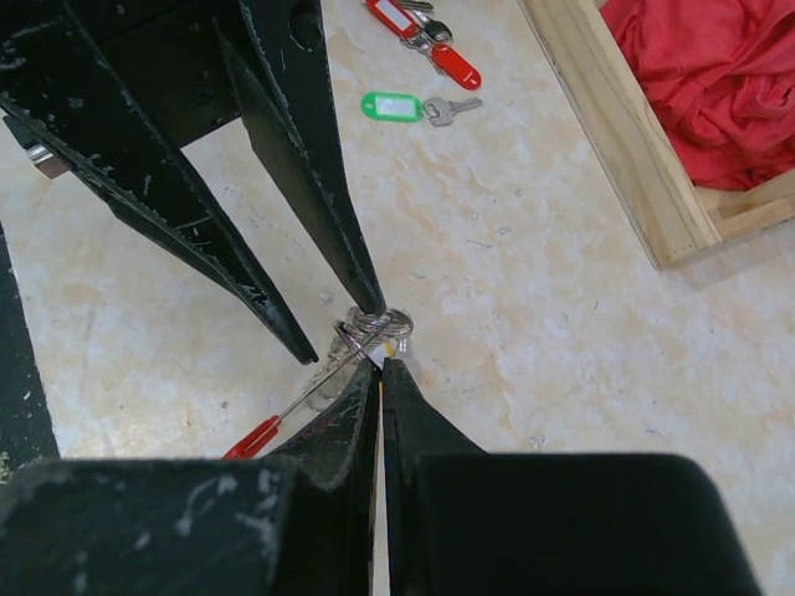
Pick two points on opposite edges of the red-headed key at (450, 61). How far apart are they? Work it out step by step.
Actual size ≈ 5.0 cm
Endpoints: (433, 46), (479, 87)
Apparent size = √((479 - 433)² + (87 - 46)²) = 62 px
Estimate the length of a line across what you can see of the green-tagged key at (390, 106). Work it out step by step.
Actual size ≈ 4.7 cm
Endpoints: (361, 104), (422, 109)
Apparent size = √((422 - 361)² + (109 - 104)²) = 61 px
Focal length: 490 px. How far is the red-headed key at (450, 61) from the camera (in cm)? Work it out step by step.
Distance = focal length · actual size / apparent size = 490 · 5.0 / 62 = 39.5 cm
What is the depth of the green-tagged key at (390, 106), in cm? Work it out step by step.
Distance = focal length · actual size / apparent size = 490 · 4.7 / 61 = 37.8 cm
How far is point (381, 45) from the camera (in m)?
0.384
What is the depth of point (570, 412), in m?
0.341
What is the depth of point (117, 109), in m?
0.090
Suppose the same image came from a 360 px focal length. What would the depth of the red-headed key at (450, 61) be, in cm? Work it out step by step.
Distance = focal length · actual size / apparent size = 360 · 5.0 / 62 = 29.0 cm
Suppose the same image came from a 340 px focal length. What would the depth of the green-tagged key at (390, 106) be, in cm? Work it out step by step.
Distance = focal length · actual size / apparent size = 340 · 4.7 / 61 = 26.2 cm
